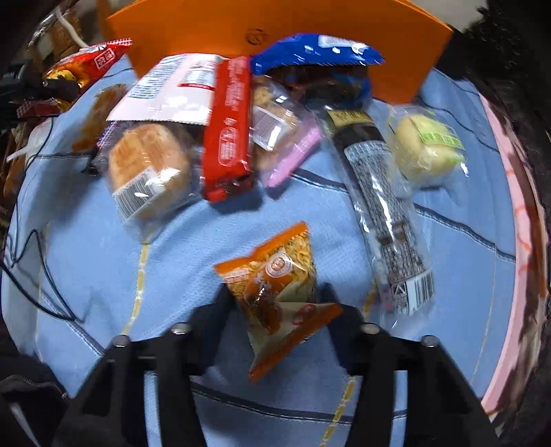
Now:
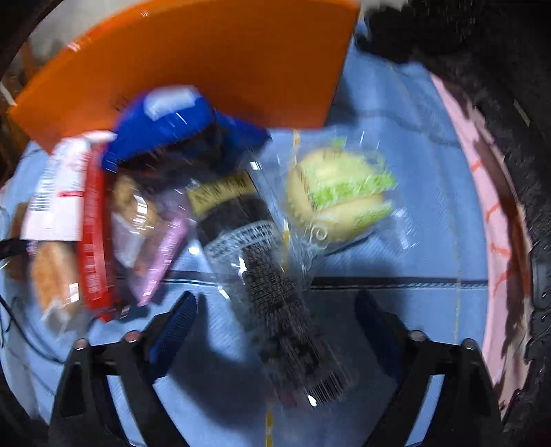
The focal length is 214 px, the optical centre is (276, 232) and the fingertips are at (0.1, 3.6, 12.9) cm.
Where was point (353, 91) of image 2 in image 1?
[423, 89]
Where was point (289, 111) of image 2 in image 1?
[390, 86]
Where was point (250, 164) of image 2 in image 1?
[366, 110]
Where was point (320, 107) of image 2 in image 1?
[411, 89]
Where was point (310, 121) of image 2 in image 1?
[402, 97]
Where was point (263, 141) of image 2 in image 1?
[370, 100]
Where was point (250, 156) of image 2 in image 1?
[365, 106]
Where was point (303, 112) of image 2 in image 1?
[399, 89]
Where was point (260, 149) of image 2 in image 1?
[368, 105]
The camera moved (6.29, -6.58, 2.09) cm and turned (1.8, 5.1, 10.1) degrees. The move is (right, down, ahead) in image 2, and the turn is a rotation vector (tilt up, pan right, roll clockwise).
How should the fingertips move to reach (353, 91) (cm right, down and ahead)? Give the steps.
Same point in image 1: (423, 89)
Lens distortion: too large to triangulate
Depth by eye ≈ 18.8 cm
Right of the camera ≈ 8.6 cm
Down from the camera ≈ -15.7 cm
Offset = (right, down, depth) - fingertips = (8.6, -15.7, 18.8) - (0.1, 3.6, 12.9) = (8.5, -19.3, 5.9) cm
Between the fingers? no
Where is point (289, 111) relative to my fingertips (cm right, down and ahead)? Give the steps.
Same point in image 1: (390, 86)
Lens distortion: too large to triangulate
Depth by eye ≈ 14.5 cm
Right of the camera ≈ 1.0 cm
Down from the camera ≈ -9.3 cm
Offset = (right, down, depth) - fingertips = (1.0, -9.3, 14.5) - (0.1, 3.6, 12.9) = (0.9, -12.9, 1.6) cm
Between the fingers? no
